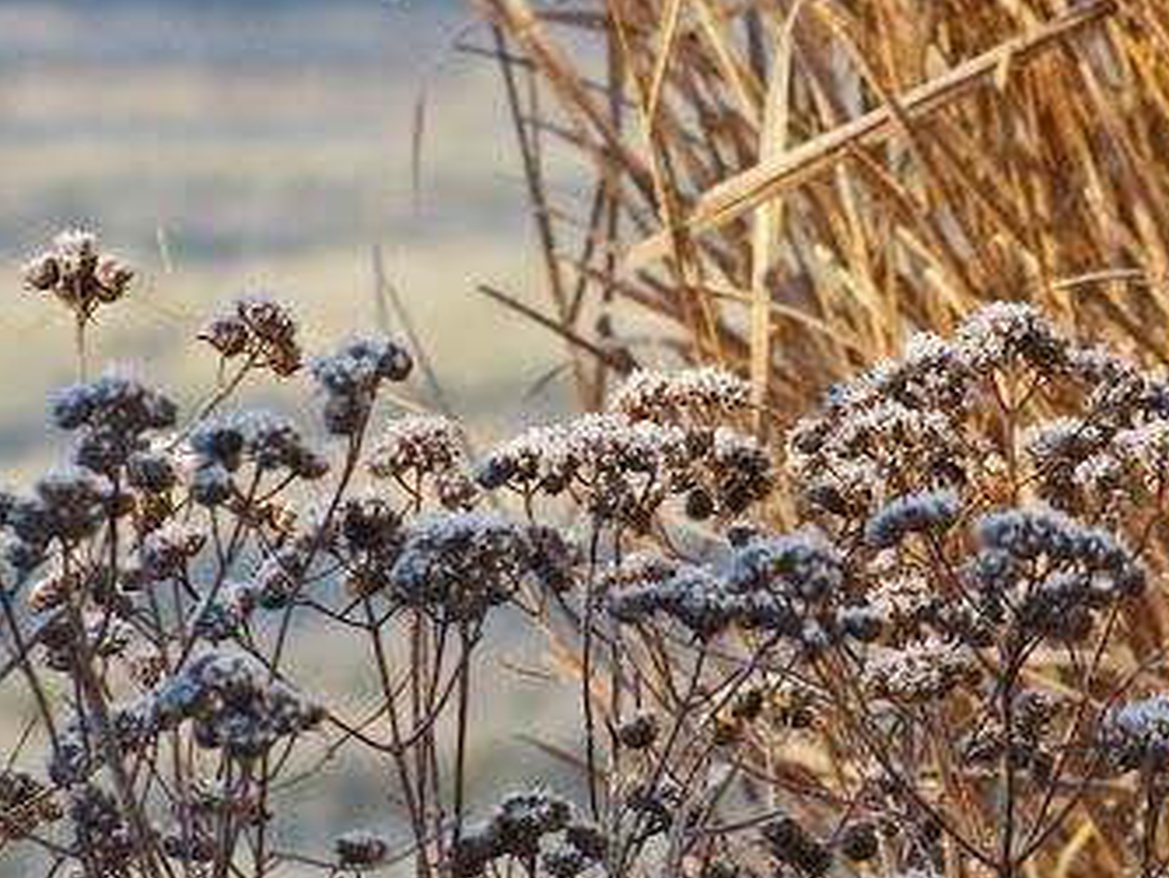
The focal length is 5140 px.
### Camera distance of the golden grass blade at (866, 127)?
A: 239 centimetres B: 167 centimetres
B: 167 centimetres

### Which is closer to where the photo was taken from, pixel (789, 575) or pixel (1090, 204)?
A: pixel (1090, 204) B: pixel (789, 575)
B: pixel (789, 575)

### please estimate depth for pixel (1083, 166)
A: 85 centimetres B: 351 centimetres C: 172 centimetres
C: 172 centimetres

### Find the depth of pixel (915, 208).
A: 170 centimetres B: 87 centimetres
A: 170 centimetres

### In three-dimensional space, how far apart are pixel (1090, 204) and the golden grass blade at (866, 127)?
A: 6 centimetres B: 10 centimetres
B: 10 centimetres

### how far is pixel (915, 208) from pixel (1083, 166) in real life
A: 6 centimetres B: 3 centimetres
A: 6 centimetres

